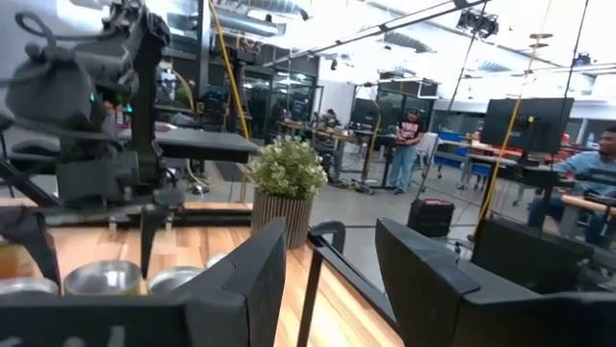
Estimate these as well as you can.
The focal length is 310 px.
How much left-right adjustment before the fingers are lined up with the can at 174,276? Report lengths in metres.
left 0.158 metres
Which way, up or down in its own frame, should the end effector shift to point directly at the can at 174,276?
down
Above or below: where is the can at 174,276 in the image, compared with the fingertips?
below
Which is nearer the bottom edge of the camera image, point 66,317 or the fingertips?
point 66,317
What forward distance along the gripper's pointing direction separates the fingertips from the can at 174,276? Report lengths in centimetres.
19.1 centimetres
